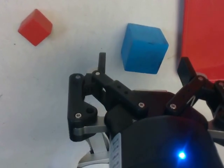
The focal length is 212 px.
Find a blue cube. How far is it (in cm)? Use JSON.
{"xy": [144, 48], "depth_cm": 27.1}
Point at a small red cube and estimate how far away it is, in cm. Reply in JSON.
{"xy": [35, 27], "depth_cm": 26.6}
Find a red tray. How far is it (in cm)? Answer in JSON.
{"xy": [203, 34], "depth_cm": 32.2}
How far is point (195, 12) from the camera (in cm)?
29.8
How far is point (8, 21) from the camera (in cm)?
28.9
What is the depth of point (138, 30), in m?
0.290
